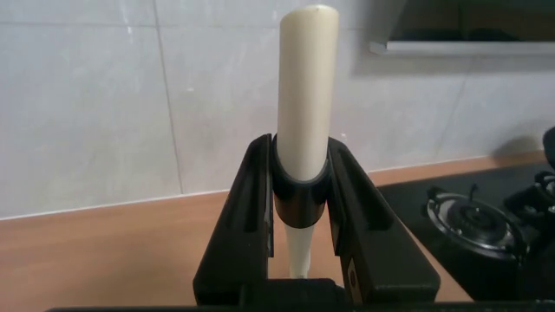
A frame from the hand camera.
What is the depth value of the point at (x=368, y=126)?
73.7 cm
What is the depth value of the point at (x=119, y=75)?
50.7 cm
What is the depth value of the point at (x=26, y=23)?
42.5 cm
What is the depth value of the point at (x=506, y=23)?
58.8 cm
